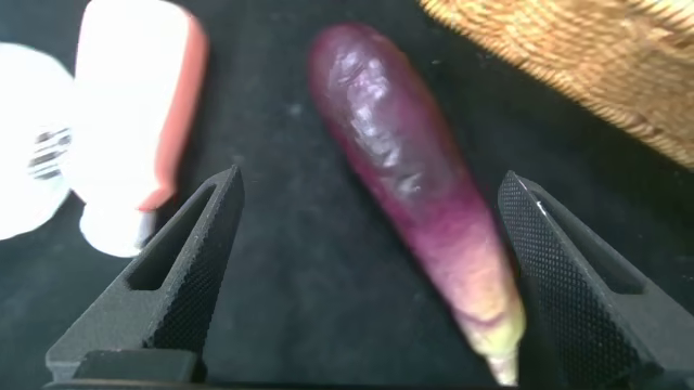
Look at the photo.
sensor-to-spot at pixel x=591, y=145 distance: 15.4 cm
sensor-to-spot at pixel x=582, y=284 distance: 8.1 cm
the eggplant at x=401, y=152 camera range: 12.8 cm
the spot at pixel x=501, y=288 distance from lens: 13.4 cm
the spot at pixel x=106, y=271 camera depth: 18.0 cm
